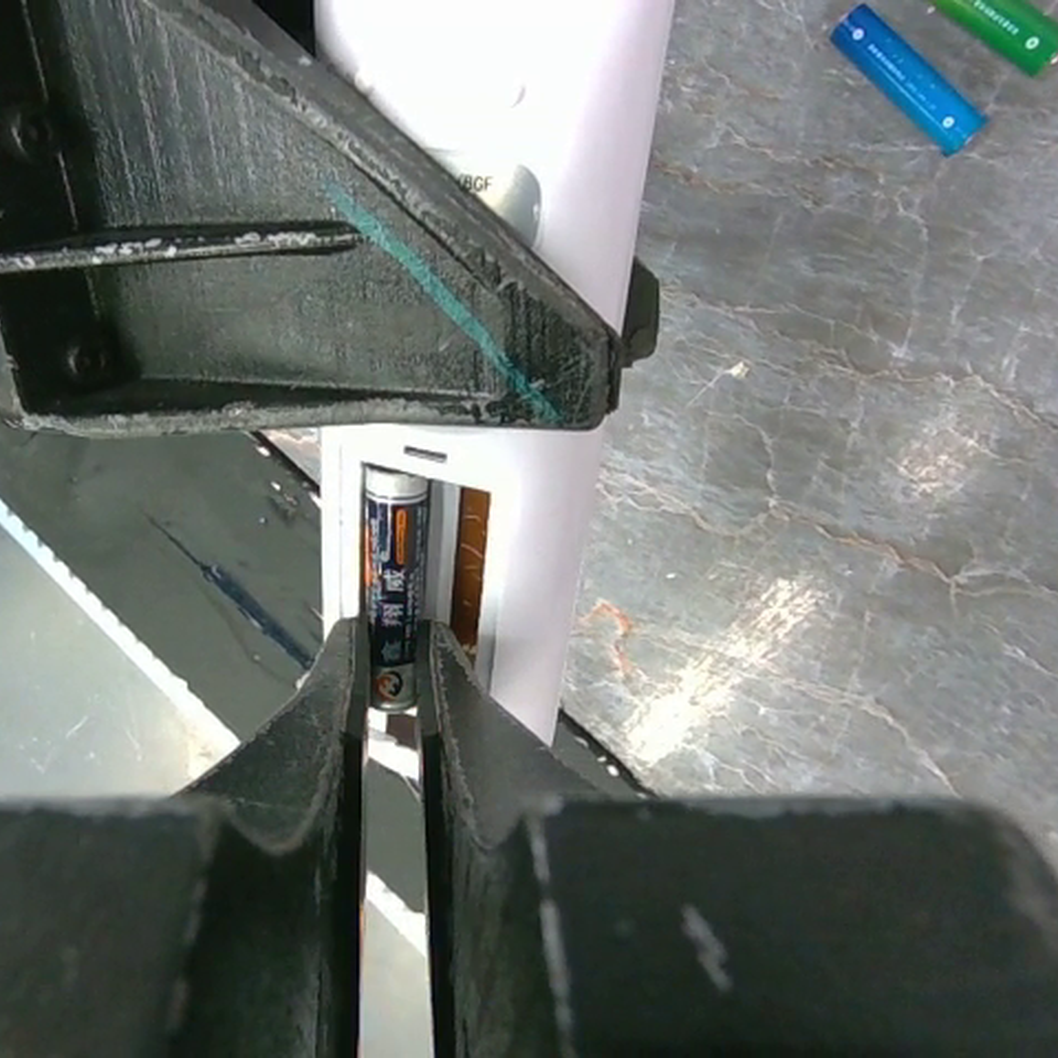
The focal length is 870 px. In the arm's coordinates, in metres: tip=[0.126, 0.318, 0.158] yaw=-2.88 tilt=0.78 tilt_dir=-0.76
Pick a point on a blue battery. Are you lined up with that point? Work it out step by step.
Blue battery: at (865, 38)
Going straight down, the gripper lands at: (390, 635)
Error right in the picture ~ 0.063 m
Error up in the picture ~ 0.119 m
Picture right, in the arm's axes = (cos(yaw), sin(yaw)) = (cos(-2.88), sin(-2.88)) = (-0.966, -0.259)
Picture up, in the arm's axes = (-sin(yaw), cos(yaw)) = (0.259, -0.966)
Move = error right * picture right + error up * picture up = 0.063 * (-0.966, -0.259) + 0.119 * (0.259, -0.966) = (-0.030, -0.131) m
Target = tip + move = (0.126, 0.318) + (-0.030, -0.131) = (0.096, 0.187) m
Length of the move = sqrt((-0.030)**2 + (-0.131)**2) = 0.134 m
Lined up (within 0.02 m)? 0.134 >= 0.02, so no
